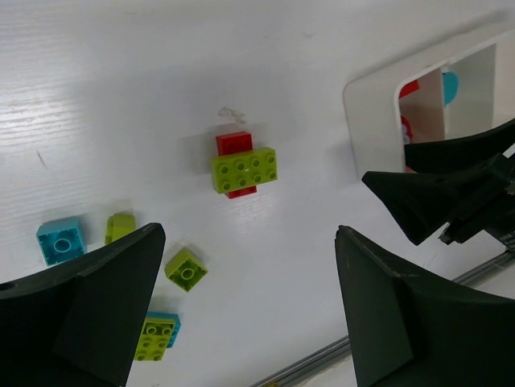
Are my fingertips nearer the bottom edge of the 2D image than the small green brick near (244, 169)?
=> Yes.
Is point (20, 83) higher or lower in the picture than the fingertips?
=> Higher.
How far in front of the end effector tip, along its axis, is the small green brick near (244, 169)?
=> 0.127 meters.
